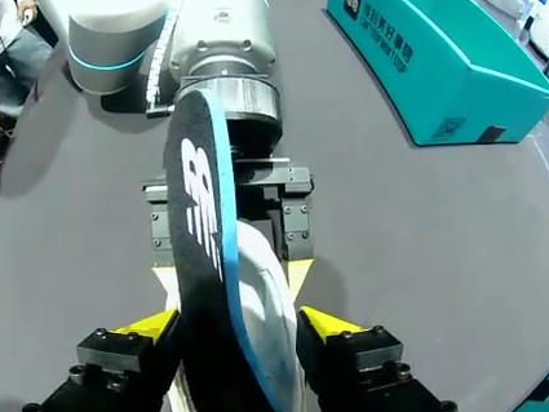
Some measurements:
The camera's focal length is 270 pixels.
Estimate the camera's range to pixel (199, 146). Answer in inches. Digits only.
4.0
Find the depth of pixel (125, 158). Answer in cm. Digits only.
28.6
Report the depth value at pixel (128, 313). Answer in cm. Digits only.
21.7
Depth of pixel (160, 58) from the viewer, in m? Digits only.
0.200
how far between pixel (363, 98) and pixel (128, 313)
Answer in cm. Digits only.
38.3
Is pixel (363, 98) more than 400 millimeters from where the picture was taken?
No.
